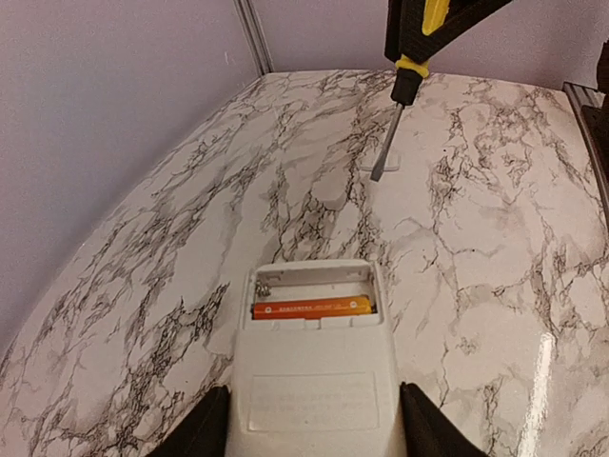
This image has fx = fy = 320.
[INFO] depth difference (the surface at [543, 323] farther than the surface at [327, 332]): 12 centimetres
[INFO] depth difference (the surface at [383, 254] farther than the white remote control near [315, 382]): 22 centimetres
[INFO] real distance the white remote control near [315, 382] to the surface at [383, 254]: 23 centimetres
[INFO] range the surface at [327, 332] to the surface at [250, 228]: 29 centimetres
